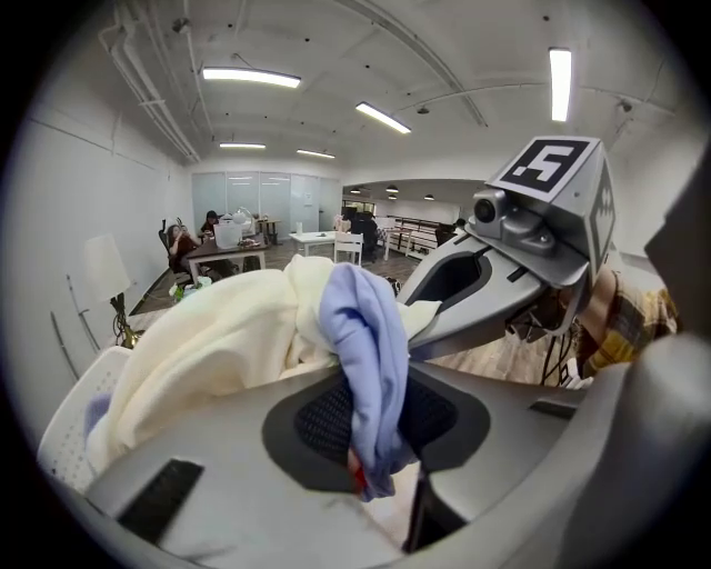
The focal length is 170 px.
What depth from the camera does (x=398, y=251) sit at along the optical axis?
4706mm

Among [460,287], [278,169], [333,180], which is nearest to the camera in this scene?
[460,287]

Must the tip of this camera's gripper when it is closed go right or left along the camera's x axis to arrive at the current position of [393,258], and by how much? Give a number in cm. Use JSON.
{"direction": "right", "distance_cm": 61.1}

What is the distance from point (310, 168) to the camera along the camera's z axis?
473.2cm

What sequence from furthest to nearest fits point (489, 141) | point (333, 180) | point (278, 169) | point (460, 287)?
point (333, 180) > point (278, 169) > point (489, 141) > point (460, 287)

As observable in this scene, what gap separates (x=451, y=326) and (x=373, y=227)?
3.48m

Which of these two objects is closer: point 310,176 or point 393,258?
point 393,258

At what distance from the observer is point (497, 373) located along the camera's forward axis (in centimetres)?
119.0

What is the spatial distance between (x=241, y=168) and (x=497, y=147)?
629.6 centimetres

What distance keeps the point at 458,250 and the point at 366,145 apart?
5.81 m

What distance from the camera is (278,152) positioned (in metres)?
4.00

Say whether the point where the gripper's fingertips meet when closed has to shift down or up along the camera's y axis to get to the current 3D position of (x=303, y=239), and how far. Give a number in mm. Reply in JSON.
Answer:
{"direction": "up", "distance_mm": 528}

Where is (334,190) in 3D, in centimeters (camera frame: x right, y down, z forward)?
(-119.9, -313.0, 548.5)

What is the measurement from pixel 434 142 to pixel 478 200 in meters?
4.42

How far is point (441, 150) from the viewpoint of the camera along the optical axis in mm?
2993

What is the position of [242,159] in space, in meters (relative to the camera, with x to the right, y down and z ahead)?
(-3.622, -3.430, 3.522)

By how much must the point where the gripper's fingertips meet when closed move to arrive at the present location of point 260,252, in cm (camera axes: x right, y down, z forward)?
(-106.5, -30.5, 134.9)

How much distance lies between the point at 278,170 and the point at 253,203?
4.150 ft

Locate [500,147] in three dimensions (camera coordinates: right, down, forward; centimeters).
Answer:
(248.7, -248.5, 215.2)

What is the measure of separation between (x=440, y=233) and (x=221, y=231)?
323.4cm

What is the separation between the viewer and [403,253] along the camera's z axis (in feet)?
15.01

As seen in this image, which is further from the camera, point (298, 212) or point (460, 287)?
point (298, 212)

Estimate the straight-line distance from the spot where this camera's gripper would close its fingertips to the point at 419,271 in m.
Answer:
0.08

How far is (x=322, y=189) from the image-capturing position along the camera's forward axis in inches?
206.32

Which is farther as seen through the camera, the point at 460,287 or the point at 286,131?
the point at 286,131

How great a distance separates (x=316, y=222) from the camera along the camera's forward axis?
554.4cm

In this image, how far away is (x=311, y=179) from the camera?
4.90 meters
